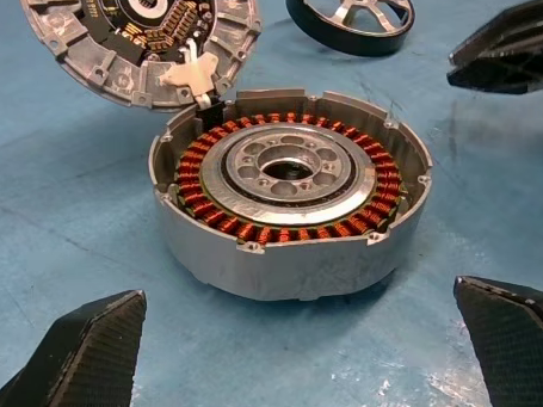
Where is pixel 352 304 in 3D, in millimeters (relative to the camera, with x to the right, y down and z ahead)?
(26, 33, 153)

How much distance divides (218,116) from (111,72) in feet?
0.141

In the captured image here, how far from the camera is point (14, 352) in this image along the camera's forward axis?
134 millimetres

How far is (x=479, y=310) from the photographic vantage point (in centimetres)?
9.8

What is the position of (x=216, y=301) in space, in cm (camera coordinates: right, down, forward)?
(-1.8, 3.2, 15.2)

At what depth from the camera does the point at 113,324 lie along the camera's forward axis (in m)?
0.087

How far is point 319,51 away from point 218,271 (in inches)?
8.21

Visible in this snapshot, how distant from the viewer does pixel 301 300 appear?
13.9 centimetres

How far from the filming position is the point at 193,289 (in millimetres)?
155

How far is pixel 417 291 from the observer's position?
0.518 feet

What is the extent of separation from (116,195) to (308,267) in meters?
0.099

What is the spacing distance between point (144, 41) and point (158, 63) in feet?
0.040

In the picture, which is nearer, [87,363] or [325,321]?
[87,363]

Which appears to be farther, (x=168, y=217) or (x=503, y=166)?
(x=503, y=166)

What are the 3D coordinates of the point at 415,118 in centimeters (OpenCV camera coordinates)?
(7.4, -4.3, 24.6)

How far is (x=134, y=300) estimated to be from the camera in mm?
99

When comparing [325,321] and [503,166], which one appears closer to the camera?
[325,321]

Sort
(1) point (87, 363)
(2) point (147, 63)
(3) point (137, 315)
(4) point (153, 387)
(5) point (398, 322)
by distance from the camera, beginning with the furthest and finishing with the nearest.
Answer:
(2) point (147, 63), (5) point (398, 322), (4) point (153, 387), (3) point (137, 315), (1) point (87, 363)

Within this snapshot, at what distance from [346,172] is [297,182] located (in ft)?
0.058

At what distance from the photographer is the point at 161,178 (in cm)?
15.8

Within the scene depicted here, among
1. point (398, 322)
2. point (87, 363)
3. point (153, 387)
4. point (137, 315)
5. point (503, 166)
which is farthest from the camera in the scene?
point (503, 166)

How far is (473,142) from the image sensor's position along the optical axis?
23.0cm

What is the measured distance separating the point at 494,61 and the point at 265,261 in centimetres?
12.7
